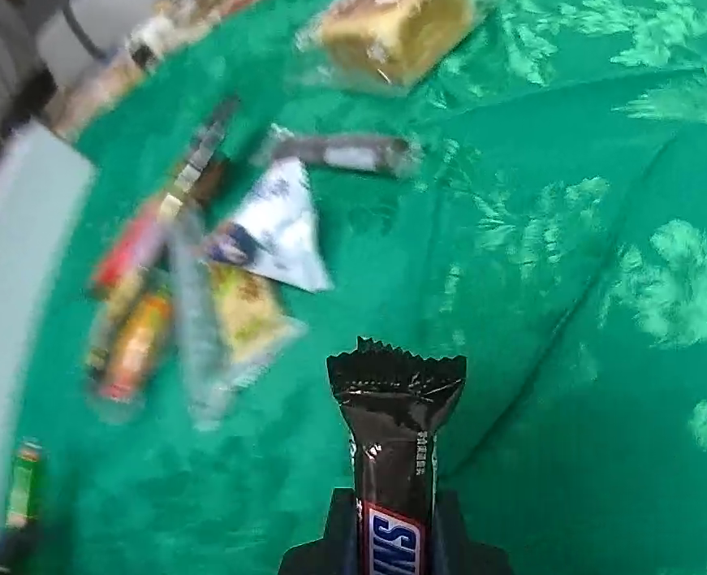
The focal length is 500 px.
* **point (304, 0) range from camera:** 43.8 cm.
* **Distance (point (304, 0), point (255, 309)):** 35.8 cm.
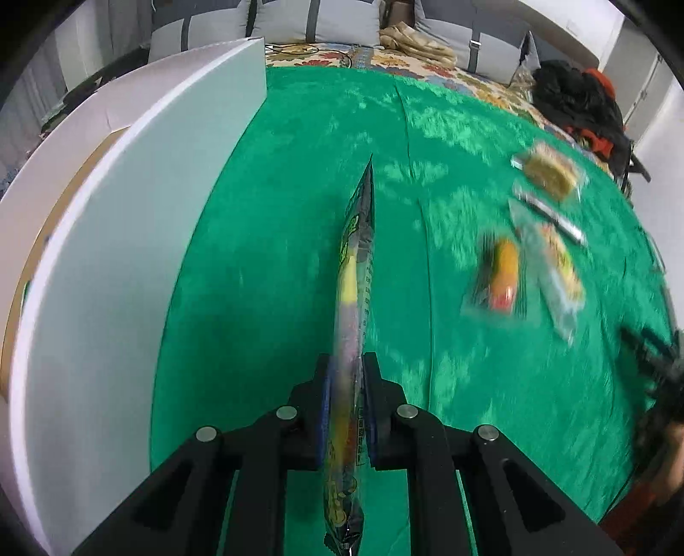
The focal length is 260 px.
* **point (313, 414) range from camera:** 7.6 cm.
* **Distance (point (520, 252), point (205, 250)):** 25.9 cm.
